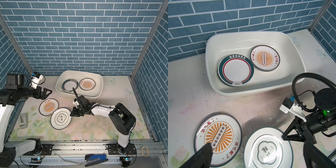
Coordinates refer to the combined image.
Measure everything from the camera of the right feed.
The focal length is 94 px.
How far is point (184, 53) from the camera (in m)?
0.503
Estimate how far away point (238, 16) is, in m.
0.474
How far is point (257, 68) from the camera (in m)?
0.520
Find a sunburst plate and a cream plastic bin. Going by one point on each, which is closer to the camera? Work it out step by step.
Sunburst plate: at (264, 58), depth ≈ 55.5 cm
Cream plastic bin: at (210, 65), depth ≈ 42.9 cm
Compare the depths: 42.9 < 55.5
Closer: cream plastic bin
